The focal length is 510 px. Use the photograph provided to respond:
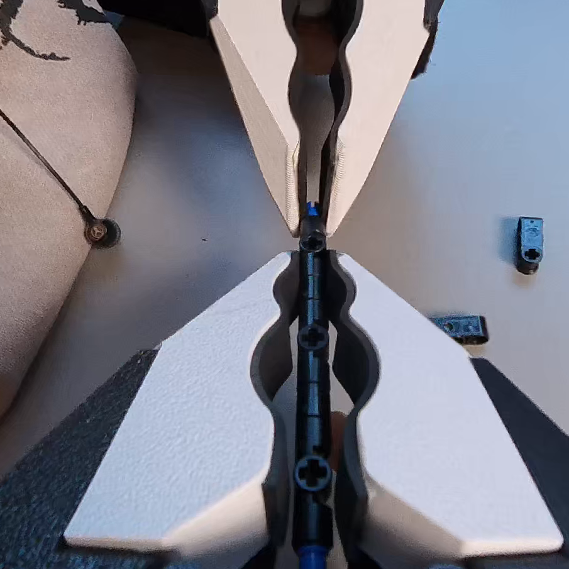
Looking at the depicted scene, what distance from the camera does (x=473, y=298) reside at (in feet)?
0.59

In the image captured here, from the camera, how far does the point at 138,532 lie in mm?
65

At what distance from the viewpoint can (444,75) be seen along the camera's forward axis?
0.817ft

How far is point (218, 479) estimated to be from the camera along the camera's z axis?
7.1 centimetres

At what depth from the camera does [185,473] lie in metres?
0.07

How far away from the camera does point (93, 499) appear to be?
0.07m
